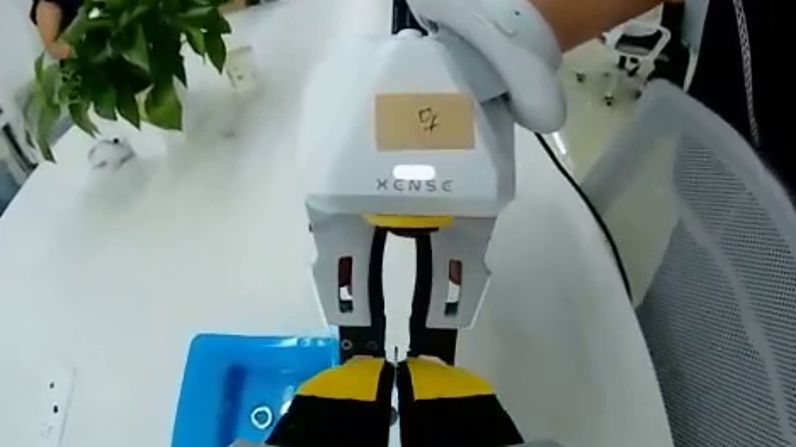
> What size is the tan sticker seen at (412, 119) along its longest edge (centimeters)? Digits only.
2.5
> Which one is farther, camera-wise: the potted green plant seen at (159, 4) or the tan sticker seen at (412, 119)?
potted green plant
